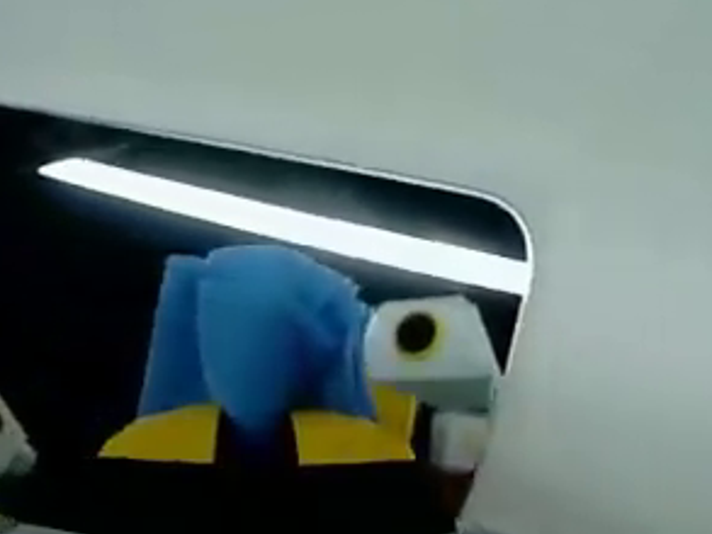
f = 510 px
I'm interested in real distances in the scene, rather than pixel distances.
Question: Distance, the point at (171, 47) to the point at (404, 416)? A rough figure will do.
Answer: 14 centimetres

Question: How far back from the lens is the point at (171, 47)? A rough figure will do.
Answer: 16 centimetres

Question: Compute the norm of the vector from the point at (334, 141) to the point at (10, 13). A rough figure will do.
Answer: 17 centimetres

Question: how far away is the point at (404, 416) from the camera in this shot
A rough figure will do.
Answer: 13 centimetres

Question: What is the distance between the point at (499, 287) and the point at (331, 392), measured point to point? A rough figure will do.
Answer: 5 centimetres

Question: What distance separates the point at (353, 52) from the camera? A rough figure will do.
Answer: 15 centimetres

Question: Of the point at (331, 392) and the point at (334, 141), which lies nearer to the camera?
Answer: the point at (331, 392)

